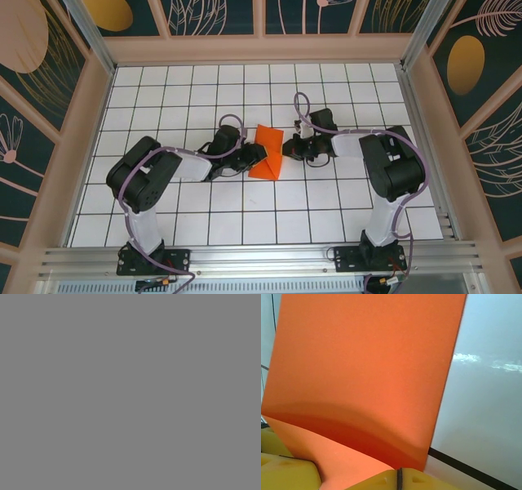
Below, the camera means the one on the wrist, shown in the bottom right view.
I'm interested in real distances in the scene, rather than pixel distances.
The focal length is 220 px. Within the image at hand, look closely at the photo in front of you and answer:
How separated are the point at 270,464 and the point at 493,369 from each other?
0.112 m

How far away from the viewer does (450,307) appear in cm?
8.0

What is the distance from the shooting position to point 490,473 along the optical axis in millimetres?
76

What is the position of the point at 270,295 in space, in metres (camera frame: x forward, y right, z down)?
(0.245, -0.131, -0.105)

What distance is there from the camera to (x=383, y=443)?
11.7 cm

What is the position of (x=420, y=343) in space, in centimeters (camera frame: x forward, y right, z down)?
(9.3, 1.2, -2.0)

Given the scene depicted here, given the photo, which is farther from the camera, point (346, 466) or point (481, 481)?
point (346, 466)

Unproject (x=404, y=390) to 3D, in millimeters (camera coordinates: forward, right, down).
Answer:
(103, 6, -1)

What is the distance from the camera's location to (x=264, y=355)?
309 mm

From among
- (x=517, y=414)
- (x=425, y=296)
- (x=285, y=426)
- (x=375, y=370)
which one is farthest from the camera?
(x=285, y=426)

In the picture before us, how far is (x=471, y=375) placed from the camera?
7.7 centimetres

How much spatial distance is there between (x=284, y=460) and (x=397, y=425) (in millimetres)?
64

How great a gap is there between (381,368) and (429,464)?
0.051 metres

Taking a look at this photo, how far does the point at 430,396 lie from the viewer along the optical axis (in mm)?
92

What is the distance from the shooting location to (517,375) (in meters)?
0.066

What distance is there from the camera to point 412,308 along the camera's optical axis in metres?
0.093

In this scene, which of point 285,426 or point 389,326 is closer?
point 389,326

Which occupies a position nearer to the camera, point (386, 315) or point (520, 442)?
point (520, 442)

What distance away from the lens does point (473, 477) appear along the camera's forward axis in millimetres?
82

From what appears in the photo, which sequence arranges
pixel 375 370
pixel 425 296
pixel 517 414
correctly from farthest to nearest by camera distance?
pixel 375 370 > pixel 425 296 > pixel 517 414

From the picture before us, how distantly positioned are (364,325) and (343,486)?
0.289ft

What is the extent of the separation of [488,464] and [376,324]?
0.259ft
